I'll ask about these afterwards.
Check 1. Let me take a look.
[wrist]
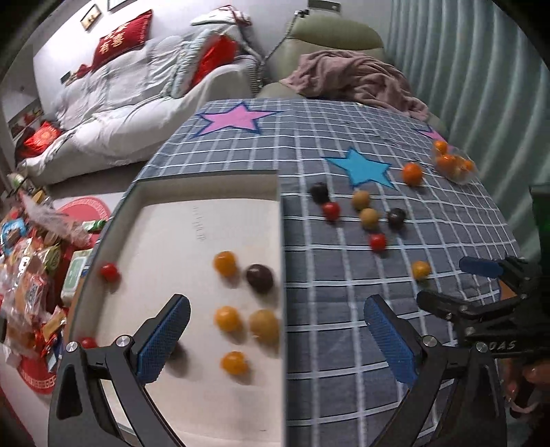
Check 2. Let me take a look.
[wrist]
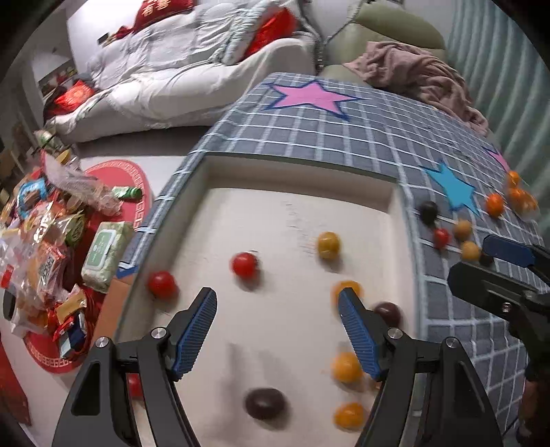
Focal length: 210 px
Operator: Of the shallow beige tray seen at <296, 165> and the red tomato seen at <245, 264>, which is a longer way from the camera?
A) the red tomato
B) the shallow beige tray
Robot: B
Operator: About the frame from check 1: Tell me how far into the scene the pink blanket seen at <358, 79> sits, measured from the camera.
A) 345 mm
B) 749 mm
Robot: B
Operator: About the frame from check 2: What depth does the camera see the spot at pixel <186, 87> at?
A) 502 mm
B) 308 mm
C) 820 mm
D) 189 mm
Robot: C
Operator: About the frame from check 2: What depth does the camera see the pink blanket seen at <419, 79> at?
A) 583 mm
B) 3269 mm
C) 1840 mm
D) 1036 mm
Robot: A
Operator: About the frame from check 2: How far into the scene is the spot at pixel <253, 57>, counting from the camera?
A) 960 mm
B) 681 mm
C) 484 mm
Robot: B
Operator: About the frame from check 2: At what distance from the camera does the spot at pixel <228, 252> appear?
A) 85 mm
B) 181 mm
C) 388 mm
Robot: B
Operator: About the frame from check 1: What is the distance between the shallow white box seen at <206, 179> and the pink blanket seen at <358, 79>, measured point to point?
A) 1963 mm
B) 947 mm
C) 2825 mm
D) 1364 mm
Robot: B
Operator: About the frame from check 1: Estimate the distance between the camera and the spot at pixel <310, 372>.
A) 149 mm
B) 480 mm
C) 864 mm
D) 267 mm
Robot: A
